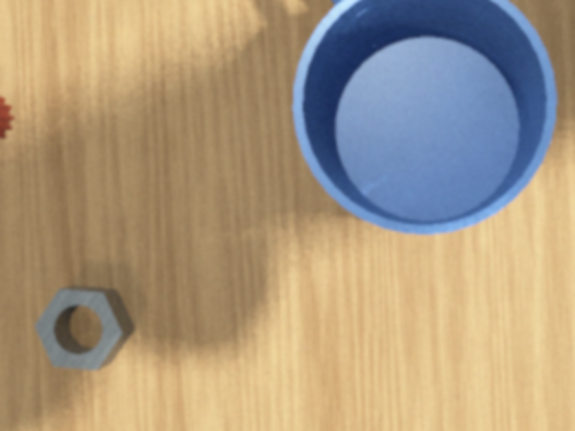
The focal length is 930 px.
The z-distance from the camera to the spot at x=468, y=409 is 38.5 cm.
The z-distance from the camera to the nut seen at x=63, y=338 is 40.2 cm.
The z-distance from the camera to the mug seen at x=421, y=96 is 38.3 cm.
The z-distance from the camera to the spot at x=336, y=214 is 39.3 cm.
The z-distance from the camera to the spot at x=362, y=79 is 38.7 cm.
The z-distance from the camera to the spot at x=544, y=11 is 37.8 cm.
